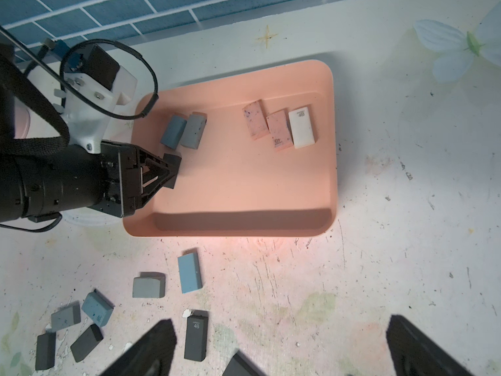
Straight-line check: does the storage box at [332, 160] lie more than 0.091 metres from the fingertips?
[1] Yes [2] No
[1]
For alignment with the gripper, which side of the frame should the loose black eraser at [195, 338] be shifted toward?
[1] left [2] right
[2]
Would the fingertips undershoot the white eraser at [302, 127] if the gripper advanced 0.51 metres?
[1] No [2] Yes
[1]
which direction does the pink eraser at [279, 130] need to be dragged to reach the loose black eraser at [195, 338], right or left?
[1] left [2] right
[1]
